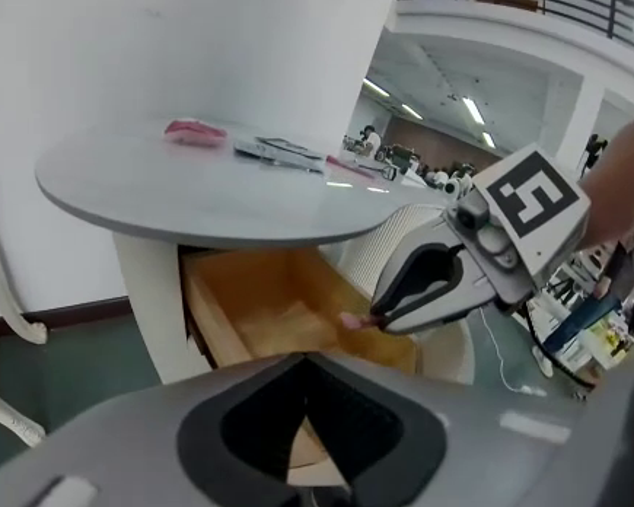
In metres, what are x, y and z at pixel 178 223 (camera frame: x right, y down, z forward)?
(-0.086, -0.019, 0.122)

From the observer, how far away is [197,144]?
279 mm

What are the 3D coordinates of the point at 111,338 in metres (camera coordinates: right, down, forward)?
(-0.831, 0.355, 0.657)

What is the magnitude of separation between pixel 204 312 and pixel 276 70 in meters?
0.727

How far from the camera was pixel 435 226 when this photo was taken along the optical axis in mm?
197

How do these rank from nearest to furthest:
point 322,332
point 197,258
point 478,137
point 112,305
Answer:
point 197,258
point 322,332
point 112,305
point 478,137

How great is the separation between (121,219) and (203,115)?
1.980 feet

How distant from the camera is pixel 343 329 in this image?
0.371m

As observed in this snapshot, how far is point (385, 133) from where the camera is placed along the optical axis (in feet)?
15.364

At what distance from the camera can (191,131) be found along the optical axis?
0.258m

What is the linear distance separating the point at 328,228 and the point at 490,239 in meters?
0.133

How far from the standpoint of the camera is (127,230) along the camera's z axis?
0.353 feet

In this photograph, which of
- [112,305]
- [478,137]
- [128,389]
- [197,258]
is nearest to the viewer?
[197,258]

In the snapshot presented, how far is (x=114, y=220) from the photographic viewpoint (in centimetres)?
10.3

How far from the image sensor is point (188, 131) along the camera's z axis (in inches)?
10.11

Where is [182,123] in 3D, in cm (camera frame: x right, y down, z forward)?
(-19.1, -18.8, 25.6)

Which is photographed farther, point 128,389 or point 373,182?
point 128,389

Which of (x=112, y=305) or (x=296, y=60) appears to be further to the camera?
(x=112, y=305)

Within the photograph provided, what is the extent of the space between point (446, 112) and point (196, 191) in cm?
567.2

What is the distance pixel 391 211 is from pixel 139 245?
353 millimetres

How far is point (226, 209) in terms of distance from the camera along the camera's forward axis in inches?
6.15

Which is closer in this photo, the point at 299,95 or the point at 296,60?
the point at 296,60

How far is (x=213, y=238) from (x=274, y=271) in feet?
0.968
